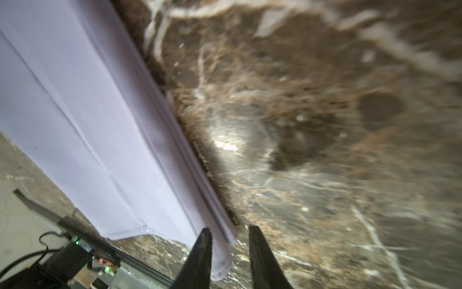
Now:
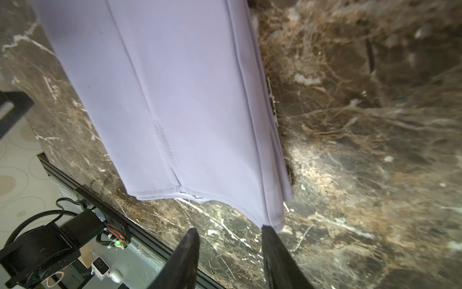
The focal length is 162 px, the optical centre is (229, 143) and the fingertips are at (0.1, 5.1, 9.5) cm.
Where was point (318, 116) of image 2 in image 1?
[242, 174]
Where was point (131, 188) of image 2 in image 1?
[102, 231]
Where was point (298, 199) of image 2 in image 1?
[246, 236]
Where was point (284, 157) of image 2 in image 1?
[223, 205]
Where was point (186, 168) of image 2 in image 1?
[145, 212]
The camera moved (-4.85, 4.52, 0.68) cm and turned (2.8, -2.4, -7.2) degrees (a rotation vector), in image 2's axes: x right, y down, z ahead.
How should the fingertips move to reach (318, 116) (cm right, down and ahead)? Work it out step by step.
Same point in image 1: (242, 174)
Lens distortion: small
With the camera's turn undone = (242, 174) rotated by (-2.8, 2.4, 7.2) degrees = (244, 184)
Shift in x = 244 - 318 = -74 px
Pixels from centre = 244 - 229 = 15 px
Depth = (focal length · move right - pixels from centre · move ahead) / shift = (162 · (-4.85) - 15 · 0.68) / (-74) = (-785.7 - 10.2) / (-74) = -795.9 / (-74) = 10.8 cm
Right of the camera = (x - centre x) · depth / focal length = (318 - 229) · 10.8 / 162 = 5.9 cm
Down from the camera = (y - centre y) · depth / focal length = (116 - 143) · 10.8 / 162 = -1.8 cm
From the fingertips = (right, down, depth) - fingertips = (5.9, -1.8, 10.8) - (0.1, 5.1, 9.5) = (5.8, -6.9, 1.3) cm
If I closed now, would that point be between the fingertips? no
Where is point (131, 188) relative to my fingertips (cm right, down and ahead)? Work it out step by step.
Same point in image 1: (102, 231)
Lens distortion: small, but non-square pixels can throw off triangulation
Depth ≈ 22.0 cm
Right of the camera ≈ -13.4 cm
Down from the camera ≈ 5.7 cm
From the fingertips = (right, down, depth) - fingertips = (-13.4, 5.7, 22.0) - (0.1, 5.1, 9.5) = (-13.5, 0.6, 12.5) cm
If I closed now, would that point be between the fingertips? no
